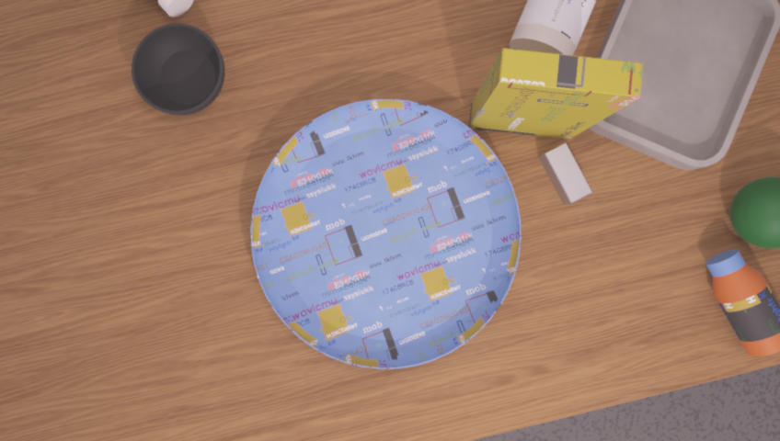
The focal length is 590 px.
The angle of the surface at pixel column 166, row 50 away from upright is 42 deg.
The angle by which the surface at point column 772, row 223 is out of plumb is 53 deg.
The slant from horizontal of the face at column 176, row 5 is 90 deg.
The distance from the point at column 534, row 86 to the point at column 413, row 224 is 199 mm.
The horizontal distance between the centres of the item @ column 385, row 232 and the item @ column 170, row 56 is 248 mm.
